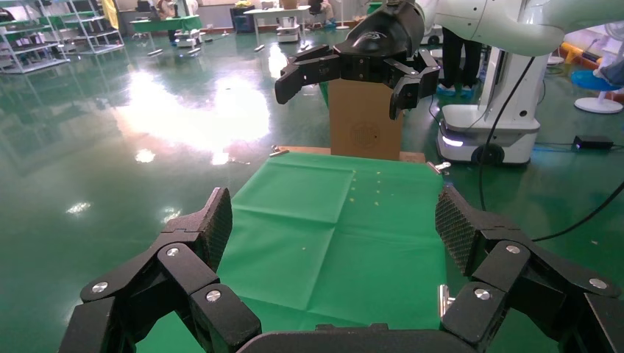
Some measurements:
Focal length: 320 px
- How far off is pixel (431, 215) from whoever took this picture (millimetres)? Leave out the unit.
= 577
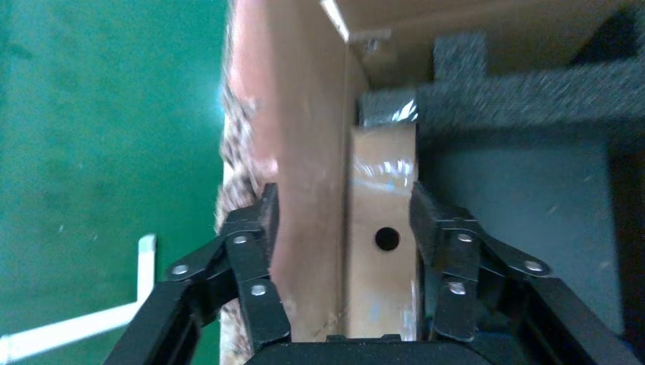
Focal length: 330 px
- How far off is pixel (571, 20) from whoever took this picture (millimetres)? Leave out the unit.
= 277
